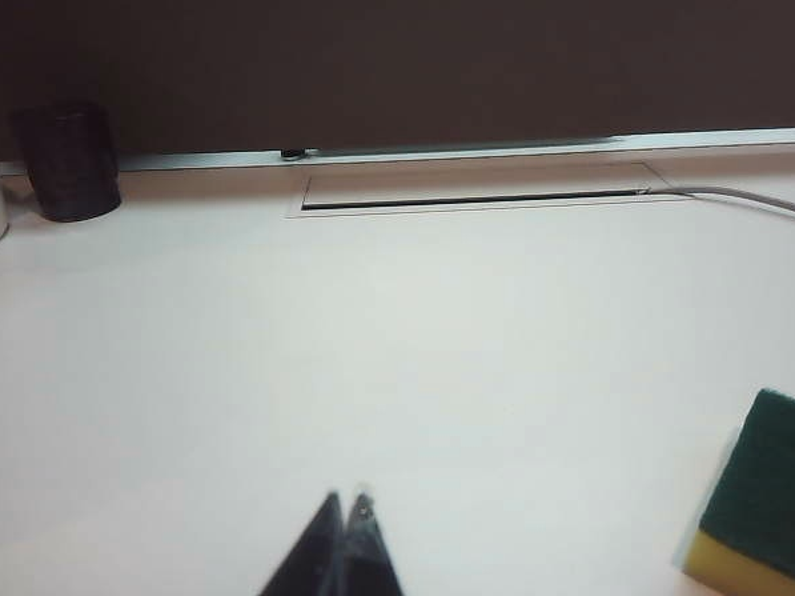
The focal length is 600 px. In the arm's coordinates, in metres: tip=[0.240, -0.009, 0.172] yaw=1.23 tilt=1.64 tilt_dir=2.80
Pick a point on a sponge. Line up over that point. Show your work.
Sponge: pixel (745, 522)
Spot straight below the gripper: below the image
Error right in the image ≈ 0.140 m
Error up in the image ≈ 0.110 m
Image right, in the arm's axes = (cos(yaw), sin(yaw)) = (cos(1.23), sin(1.23)) = (0.334, 0.942)
Image up, in the arm's axes = (-sin(yaw), cos(yaw)) = (-0.942, 0.334)
Move = error right · image right + error up · image up = 0.140 · (0.334, 0.942) + 0.110 · (-0.942, 0.334) = (-0.057, 0.169) m
Goal = tip + move = (0.240, -0.009) + (-0.057, 0.169) = (0.183, 0.160) m
Length of the move = √((-0.057)² + 0.169²) = 0.178 m
Lined up to begin with (within 0.02 m)? 0.178 ≥ 0.02, so no
